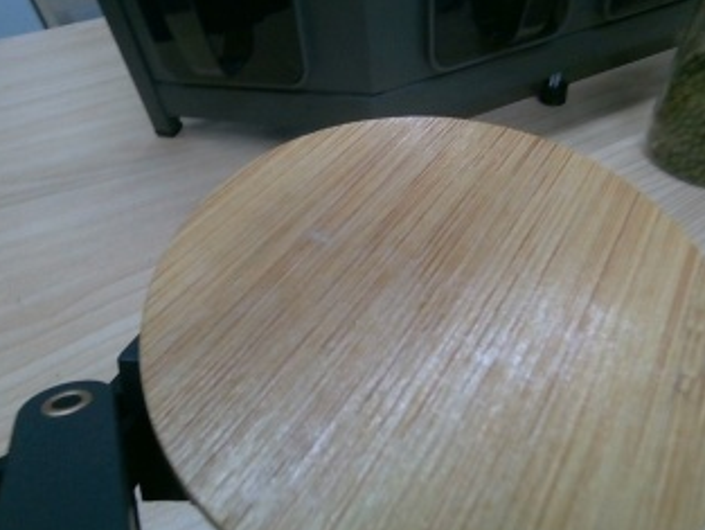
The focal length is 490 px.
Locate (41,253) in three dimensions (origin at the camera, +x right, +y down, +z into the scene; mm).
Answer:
(-147, -5, 230)

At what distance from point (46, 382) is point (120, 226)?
0.09 metres

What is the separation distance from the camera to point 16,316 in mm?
203

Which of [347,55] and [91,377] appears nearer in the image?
[91,377]

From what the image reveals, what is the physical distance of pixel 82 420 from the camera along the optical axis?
6.8cm

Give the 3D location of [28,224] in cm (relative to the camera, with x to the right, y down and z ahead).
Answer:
(-16.4, -2.1, 24.6)

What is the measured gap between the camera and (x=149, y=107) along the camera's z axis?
279mm

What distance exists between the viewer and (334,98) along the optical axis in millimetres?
231

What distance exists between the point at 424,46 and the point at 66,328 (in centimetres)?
19.6

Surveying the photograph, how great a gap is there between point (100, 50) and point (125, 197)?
0.22 metres

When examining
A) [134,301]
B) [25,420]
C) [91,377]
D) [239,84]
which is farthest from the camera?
[239,84]

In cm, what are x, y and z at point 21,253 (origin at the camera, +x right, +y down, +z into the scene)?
(-15.7, -0.5, 23.0)

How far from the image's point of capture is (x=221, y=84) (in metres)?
0.25

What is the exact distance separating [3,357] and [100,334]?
37 mm

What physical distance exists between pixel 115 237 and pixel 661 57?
37.1cm

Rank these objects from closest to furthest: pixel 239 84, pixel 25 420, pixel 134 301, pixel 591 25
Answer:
1. pixel 25 420
2. pixel 134 301
3. pixel 239 84
4. pixel 591 25

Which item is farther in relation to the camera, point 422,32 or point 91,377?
point 422,32

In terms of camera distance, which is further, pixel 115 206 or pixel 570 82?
pixel 570 82

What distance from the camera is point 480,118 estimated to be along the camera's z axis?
29.3cm

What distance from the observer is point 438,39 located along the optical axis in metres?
0.22

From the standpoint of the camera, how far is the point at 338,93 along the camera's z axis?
0.751ft

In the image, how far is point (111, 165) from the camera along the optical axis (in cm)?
27.9

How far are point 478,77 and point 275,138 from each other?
0.12 meters
